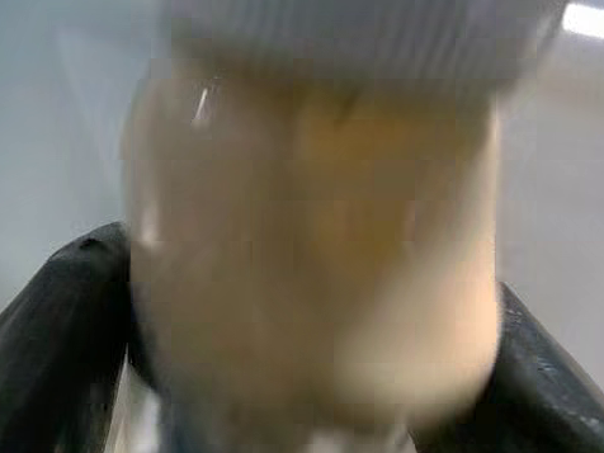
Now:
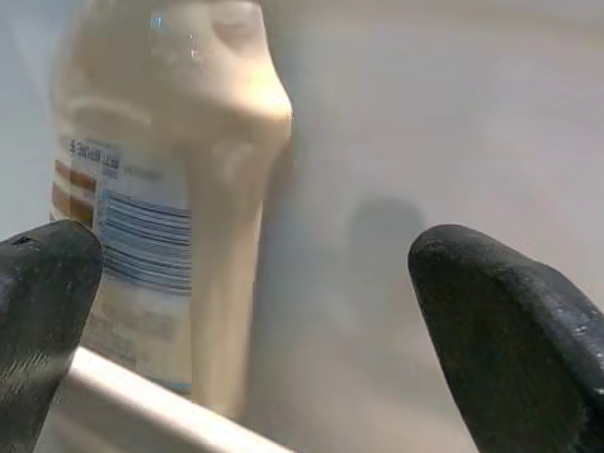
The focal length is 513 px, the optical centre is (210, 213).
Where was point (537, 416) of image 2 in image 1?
on the gripper
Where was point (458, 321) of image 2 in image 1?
on the gripper
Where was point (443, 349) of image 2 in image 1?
on the gripper
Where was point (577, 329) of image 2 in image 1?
on the gripper
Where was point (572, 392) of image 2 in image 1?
on the gripper
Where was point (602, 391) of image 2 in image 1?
on the gripper
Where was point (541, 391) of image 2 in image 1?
on the gripper
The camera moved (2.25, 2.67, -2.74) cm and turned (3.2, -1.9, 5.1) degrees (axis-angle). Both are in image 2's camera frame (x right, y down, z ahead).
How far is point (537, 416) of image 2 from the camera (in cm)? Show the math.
Same point in image 1: it moves with the camera, so can't triangulate
Depth by eye: about 6.5 cm
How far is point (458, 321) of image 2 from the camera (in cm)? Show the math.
Same point in image 1: it moves with the camera, so can't triangulate
Depth by eye: about 8.3 cm
